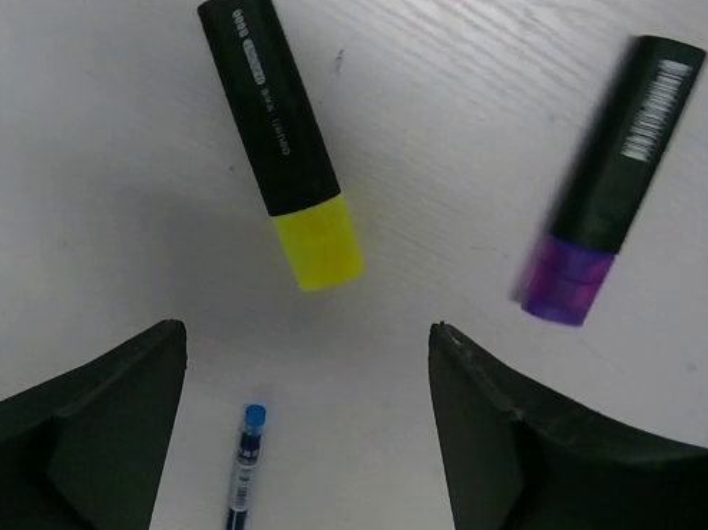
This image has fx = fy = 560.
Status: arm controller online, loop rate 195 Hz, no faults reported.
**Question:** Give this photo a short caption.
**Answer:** Gripper above highlighters and a blue-tipped pen

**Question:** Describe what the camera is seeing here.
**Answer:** Two dark-bodied highlighters, one with a yellow end and one with a purple end, lie on a pale surface with a faint wood grain. A slim pen or refill with a blue tip is partly visible at the bottom. Two dark gripper fingers reach in from the lower left and lower right.

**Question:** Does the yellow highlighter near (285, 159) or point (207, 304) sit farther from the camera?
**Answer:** point (207, 304)

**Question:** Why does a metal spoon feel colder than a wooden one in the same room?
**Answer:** Metal conducts heat away from your hand faster than wood does.

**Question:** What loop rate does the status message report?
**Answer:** 195 Hz

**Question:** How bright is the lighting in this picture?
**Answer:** Fairly dim, with soft shadows

